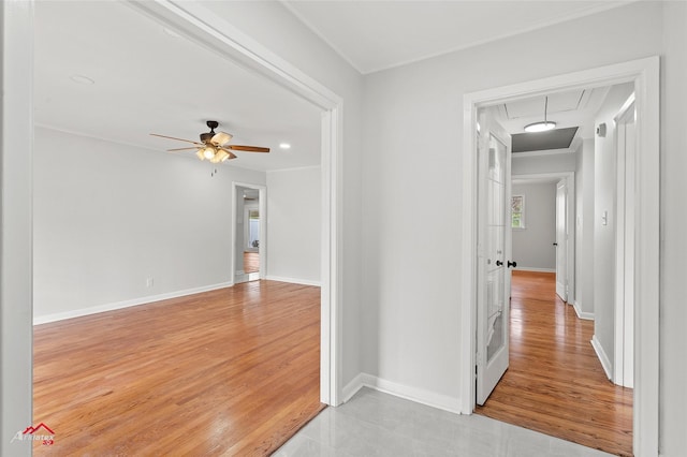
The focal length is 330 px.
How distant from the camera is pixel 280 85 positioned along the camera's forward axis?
199 centimetres

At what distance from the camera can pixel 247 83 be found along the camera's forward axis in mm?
2977

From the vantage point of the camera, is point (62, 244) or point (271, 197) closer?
point (62, 244)

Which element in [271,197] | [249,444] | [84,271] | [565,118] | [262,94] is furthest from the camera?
[271,197]

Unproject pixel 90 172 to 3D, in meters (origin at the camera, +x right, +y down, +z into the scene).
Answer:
(-3.64, -0.81, 4.75)

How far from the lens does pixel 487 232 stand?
2521 millimetres

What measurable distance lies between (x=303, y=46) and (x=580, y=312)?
16.4 ft

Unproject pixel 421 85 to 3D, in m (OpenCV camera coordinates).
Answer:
(0.58, -1.07, 2.47)

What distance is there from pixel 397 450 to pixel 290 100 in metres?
3.12

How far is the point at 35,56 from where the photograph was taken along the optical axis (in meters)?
2.46

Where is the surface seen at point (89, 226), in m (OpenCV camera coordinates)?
(-3.66, -0.02, 4.75)

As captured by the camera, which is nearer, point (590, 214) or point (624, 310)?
point (624, 310)

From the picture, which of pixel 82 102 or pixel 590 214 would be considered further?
pixel 590 214

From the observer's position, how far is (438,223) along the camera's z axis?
7.86 feet

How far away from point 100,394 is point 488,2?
381 centimetres

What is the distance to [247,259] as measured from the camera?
12102 millimetres

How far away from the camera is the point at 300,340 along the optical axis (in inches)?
149

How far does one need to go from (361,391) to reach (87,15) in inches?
124

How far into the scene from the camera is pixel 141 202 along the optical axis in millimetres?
5328

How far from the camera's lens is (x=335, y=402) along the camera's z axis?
2377 millimetres

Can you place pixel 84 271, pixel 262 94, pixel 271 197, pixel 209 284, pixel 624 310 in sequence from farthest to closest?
pixel 271 197 → pixel 209 284 → pixel 84 271 → pixel 262 94 → pixel 624 310

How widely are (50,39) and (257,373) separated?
295 cm

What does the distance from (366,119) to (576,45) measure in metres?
1.43
